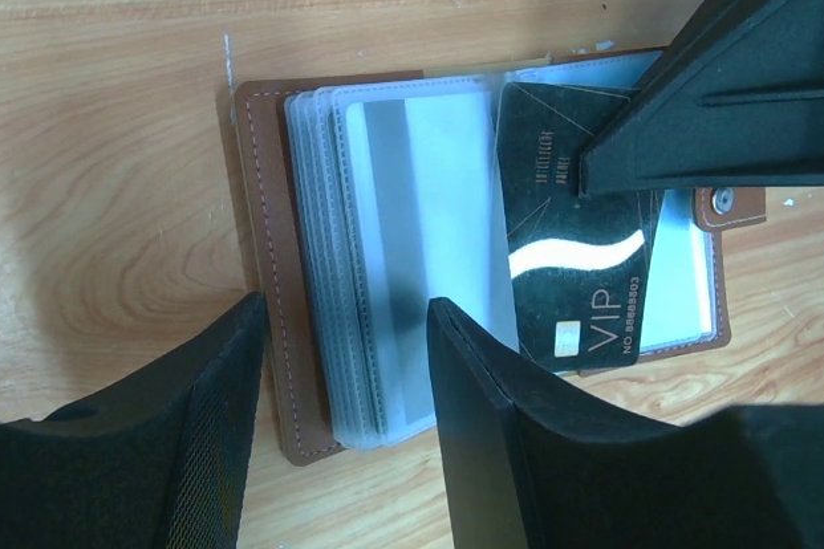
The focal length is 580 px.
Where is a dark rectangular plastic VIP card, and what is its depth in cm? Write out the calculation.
Location: (581, 238)
Edges: (568, 86), (600, 367)
Span in pixels = √((600 - 568)² + (367 - 86)²) = 283 px
Actual span ≈ 8.5 cm
Distance from the camera = focal length · actual span / span in pixels = 580 · 8.5 / 283 = 17.4 cm
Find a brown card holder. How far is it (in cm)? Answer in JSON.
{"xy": [311, 443], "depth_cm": 15.6}
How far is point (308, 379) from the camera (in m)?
0.154
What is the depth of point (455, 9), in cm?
17.3
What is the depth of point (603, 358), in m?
0.176
